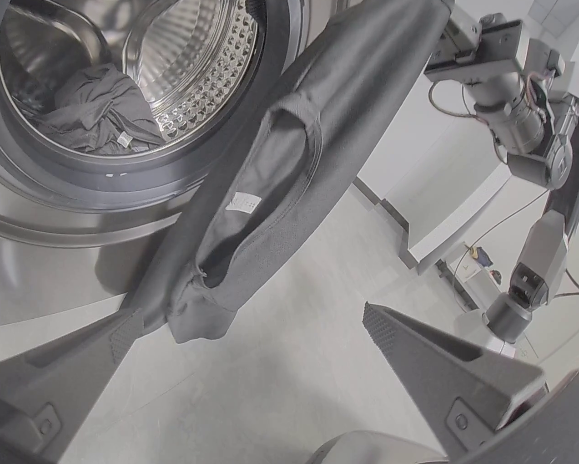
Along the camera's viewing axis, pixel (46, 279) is 22 centimetres out.
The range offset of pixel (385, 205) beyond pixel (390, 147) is 37 centimetres.
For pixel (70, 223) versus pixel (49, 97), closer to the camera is pixel (70, 223).
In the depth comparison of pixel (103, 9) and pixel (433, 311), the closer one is pixel (103, 9).
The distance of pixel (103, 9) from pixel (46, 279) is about 43 centimetres.
